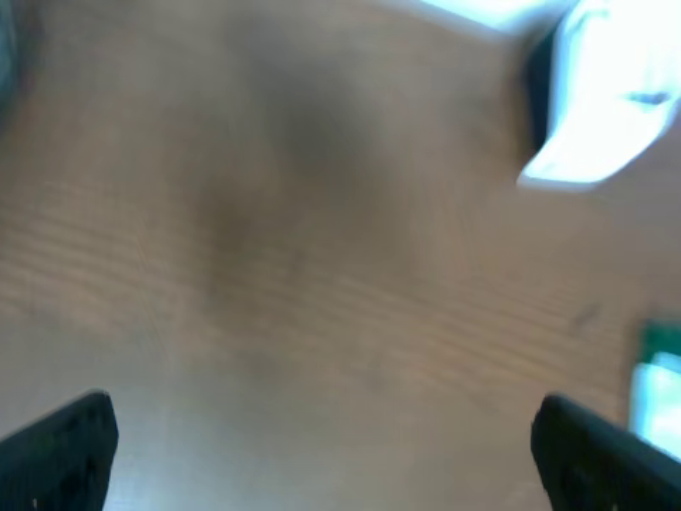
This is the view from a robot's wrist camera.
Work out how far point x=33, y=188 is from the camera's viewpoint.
0.299m

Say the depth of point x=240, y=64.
0.370m

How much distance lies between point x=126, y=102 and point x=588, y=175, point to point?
0.384m

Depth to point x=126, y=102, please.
0.334m

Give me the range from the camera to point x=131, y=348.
0.290m

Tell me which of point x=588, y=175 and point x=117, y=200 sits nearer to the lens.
point x=117, y=200

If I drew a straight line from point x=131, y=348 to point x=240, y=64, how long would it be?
0.235m

